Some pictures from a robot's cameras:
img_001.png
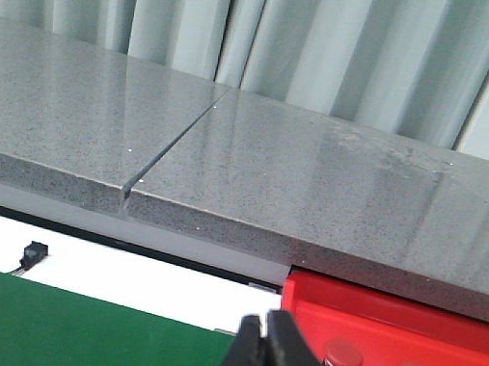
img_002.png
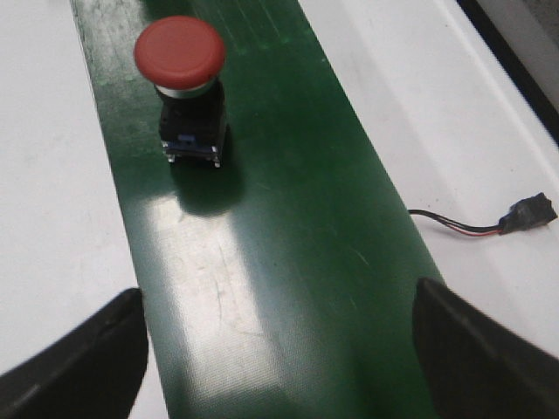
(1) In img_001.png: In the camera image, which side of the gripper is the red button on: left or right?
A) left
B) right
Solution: B
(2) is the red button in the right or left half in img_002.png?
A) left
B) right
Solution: A
